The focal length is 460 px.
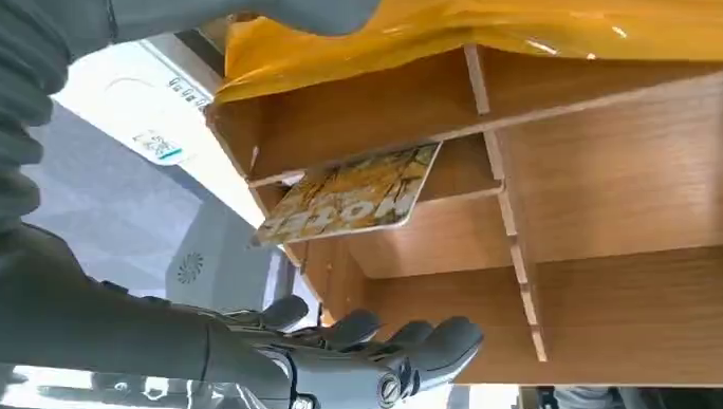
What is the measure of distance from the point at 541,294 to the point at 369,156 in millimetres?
132

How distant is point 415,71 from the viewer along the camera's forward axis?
18.3cm

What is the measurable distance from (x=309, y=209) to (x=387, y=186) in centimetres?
2.8

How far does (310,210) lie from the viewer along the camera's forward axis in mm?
149

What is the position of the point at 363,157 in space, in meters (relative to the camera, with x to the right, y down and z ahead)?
(0.000, -0.017, 0.171)

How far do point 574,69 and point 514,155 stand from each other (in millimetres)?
64

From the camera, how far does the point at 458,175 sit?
0.577 ft

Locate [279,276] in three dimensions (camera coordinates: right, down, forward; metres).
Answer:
(-0.293, 0.257, 1.609)

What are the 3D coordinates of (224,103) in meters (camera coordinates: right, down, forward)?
(-0.055, -0.040, 0.183)

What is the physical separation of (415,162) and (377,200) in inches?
0.96

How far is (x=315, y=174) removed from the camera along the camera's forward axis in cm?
17.8

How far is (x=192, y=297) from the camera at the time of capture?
3.722ft

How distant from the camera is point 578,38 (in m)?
0.14

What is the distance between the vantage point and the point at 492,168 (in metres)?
0.16

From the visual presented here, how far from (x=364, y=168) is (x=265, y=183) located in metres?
0.05

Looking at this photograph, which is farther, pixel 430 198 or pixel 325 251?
pixel 325 251

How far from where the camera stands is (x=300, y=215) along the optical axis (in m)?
0.15

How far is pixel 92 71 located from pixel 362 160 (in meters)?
0.14

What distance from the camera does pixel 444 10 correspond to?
0.486ft
